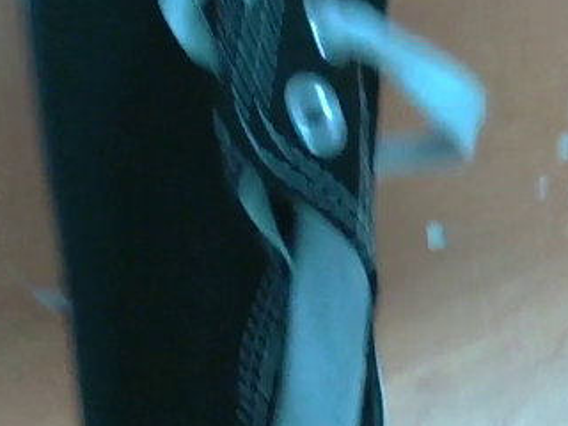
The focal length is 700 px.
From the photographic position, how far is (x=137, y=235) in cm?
14.5

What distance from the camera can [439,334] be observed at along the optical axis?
0.173 m

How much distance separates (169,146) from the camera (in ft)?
0.477

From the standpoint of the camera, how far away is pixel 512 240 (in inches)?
6.89

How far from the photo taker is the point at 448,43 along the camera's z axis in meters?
0.178

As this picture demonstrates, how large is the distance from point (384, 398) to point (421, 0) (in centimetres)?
10.2

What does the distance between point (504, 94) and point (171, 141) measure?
0.288ft

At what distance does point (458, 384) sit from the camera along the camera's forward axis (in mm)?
173

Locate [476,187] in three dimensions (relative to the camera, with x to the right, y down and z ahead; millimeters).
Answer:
(50, -7, 176)

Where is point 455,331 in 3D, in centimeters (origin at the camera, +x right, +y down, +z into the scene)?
(4.4, 3.0, 17.3)

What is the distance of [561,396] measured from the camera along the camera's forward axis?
6.79 inches

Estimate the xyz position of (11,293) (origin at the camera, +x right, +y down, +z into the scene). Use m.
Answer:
(-0.066, 0.020, 0.174)

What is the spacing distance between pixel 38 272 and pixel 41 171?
0.025 meters

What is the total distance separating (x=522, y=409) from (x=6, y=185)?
0.141 metres

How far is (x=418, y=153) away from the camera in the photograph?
0.578 feet

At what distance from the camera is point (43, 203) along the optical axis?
0.175 meters
